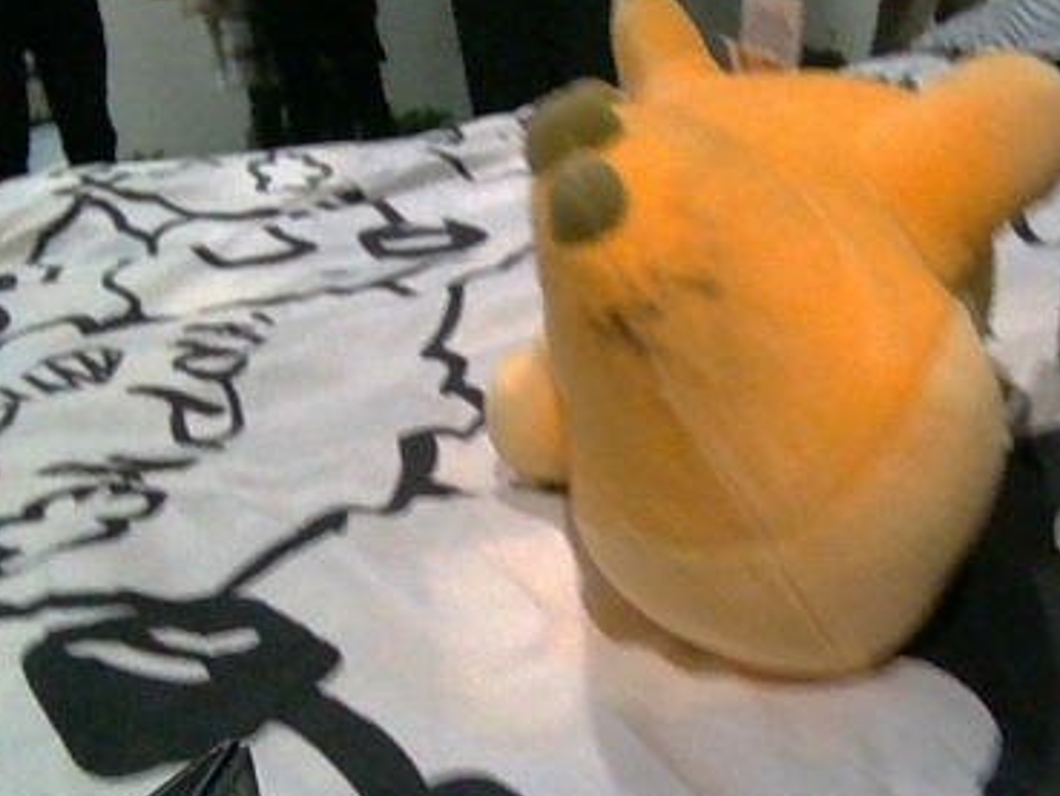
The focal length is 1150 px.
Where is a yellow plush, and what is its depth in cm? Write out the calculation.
Location: (754, 389)
Opposite edges: (540, 280), (999, 389)
Size in pixels = √((999 - 540)² + (389 - 280)²) = 472 px
True size ≈ 9.7 cm
Depth = focal length × true size / size in pixels = 1150 × 9.7 / 472 = 23.6 cm
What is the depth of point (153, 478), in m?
0.415
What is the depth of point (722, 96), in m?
0.336
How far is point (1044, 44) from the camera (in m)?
1.180
